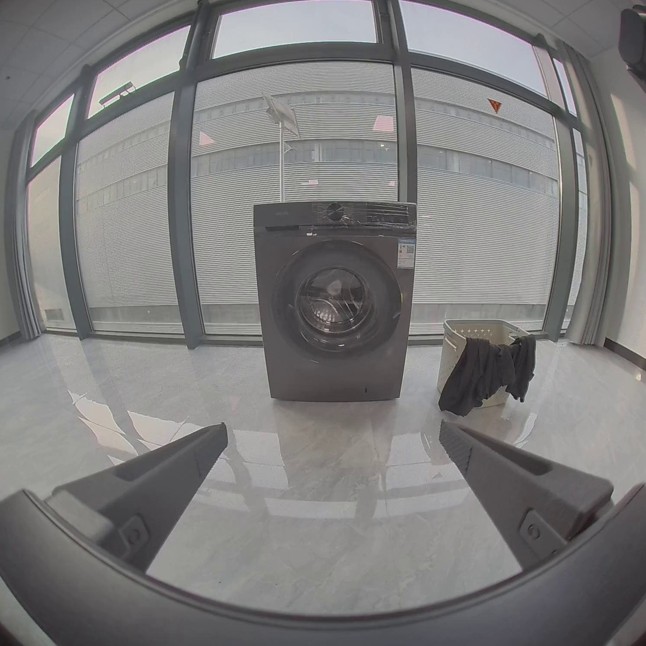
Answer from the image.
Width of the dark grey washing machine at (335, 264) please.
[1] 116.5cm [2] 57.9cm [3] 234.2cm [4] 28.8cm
2
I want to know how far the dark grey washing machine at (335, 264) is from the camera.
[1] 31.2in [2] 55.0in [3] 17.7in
1
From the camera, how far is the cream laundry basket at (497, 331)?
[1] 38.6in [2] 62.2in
1
